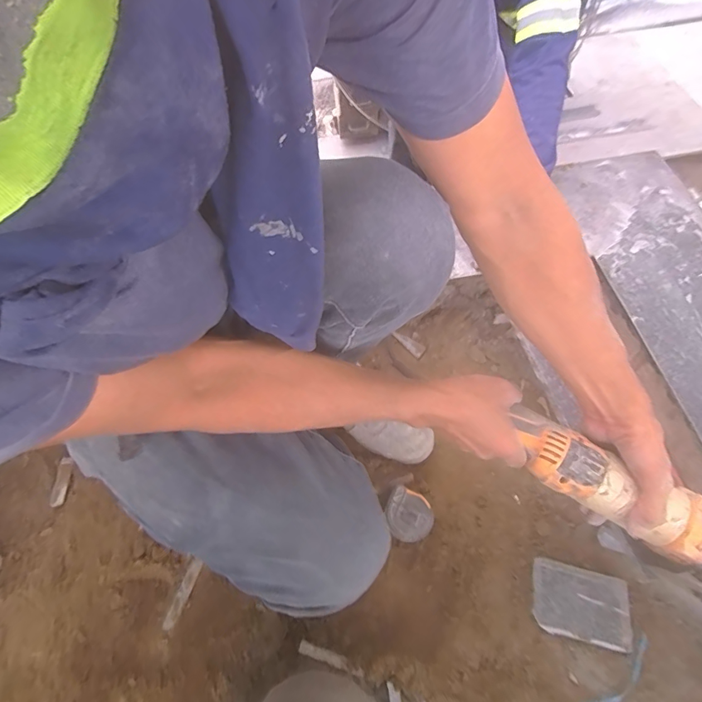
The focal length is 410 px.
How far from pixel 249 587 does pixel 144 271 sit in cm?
34.0

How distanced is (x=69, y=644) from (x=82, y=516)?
0.594ft

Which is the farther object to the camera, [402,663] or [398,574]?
[398,574]

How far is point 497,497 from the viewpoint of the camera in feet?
2.09

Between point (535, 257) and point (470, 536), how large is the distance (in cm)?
44.8

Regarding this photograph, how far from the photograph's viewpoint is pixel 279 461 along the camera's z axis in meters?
0.38

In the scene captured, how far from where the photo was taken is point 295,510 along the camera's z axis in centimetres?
36.6

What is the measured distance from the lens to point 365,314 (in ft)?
0.99

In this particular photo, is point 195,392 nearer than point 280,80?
No

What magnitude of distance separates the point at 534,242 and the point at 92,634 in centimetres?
76.0

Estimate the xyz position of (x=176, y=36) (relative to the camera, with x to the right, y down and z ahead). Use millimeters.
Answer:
(-43, -78, 101)

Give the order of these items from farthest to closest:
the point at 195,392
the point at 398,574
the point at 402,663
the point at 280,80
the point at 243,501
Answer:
the point at 398,574, the point at 402,663, the point at 243,501, the point at 195,392, the point at 280,80

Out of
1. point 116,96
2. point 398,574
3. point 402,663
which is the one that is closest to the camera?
point 116,96

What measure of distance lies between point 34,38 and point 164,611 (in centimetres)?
69.3

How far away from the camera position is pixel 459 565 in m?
0.59

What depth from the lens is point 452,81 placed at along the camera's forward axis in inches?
8.87

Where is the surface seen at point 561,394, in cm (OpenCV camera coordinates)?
(29.9, 6.2, 57.9)

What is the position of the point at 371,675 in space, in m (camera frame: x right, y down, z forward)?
(0.025, 0.404, 0.507)

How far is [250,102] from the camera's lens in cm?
14.1

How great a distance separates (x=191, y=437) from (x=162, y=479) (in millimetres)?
47

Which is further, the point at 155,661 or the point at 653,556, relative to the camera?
the point at 155,661

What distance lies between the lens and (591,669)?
0.53 m

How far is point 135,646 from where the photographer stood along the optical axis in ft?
1.86
